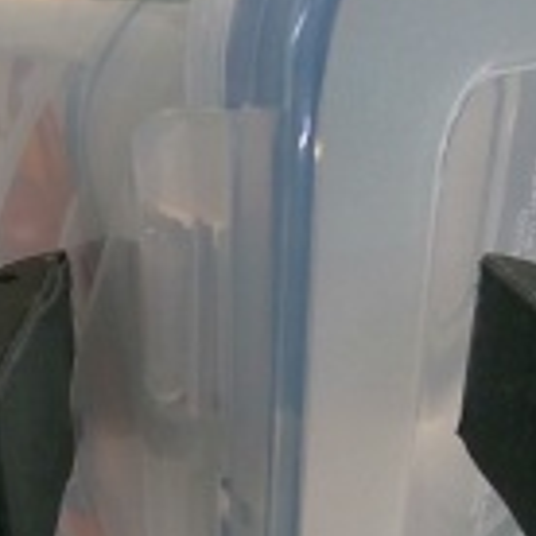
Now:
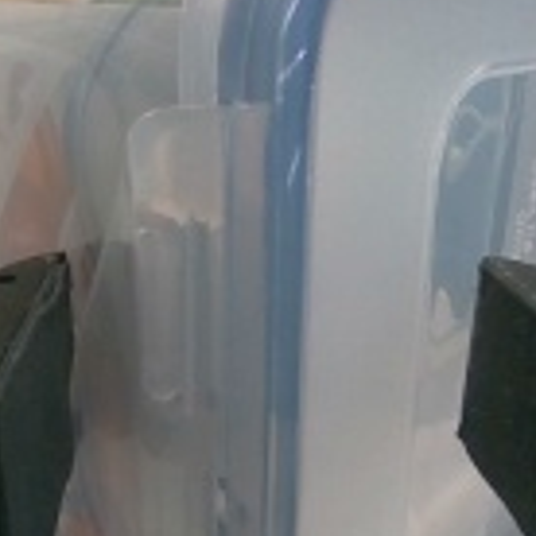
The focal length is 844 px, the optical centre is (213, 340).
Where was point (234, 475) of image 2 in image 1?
moved
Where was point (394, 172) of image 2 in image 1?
moved
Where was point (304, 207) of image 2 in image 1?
moved
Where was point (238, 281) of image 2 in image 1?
moved
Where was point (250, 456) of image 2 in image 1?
moved
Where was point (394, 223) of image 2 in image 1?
moved
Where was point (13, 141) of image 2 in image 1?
moved
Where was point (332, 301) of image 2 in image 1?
moved
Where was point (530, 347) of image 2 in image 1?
on the gripper
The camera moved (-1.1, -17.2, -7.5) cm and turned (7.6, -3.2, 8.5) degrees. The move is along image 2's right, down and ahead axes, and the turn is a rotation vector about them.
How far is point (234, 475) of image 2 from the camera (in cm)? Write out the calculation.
In image 1: it moved, so can't triangulate
Depth ~ 9.8 cm
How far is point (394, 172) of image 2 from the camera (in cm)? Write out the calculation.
In image 1: it moved, so can't triangulate
Depth ~ 9.9 cm
